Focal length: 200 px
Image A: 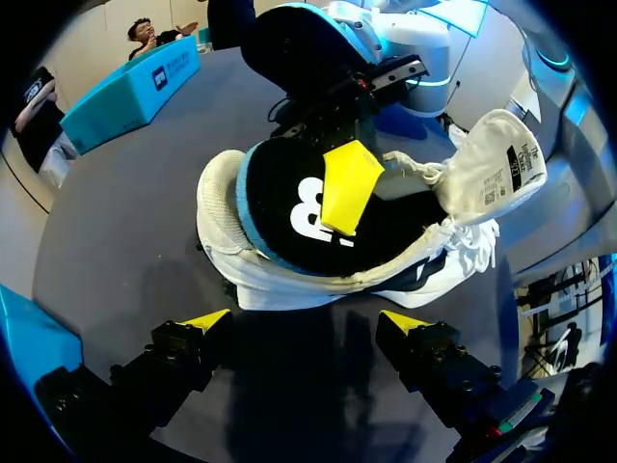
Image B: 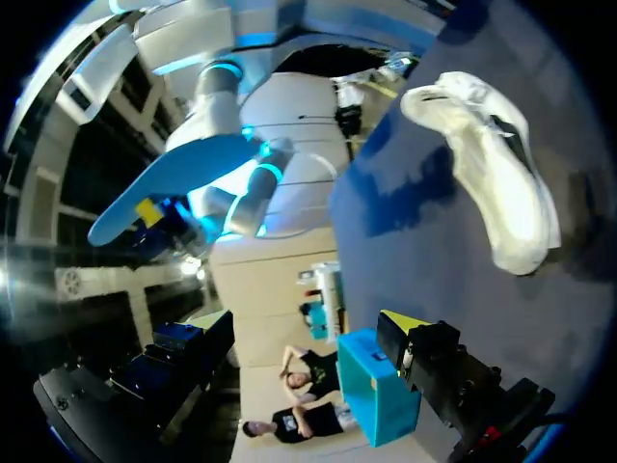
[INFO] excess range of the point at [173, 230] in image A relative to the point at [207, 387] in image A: 6 cm
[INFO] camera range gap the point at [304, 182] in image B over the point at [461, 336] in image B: 203 cm
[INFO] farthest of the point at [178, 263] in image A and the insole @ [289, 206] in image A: the point at [178, 263] in image A
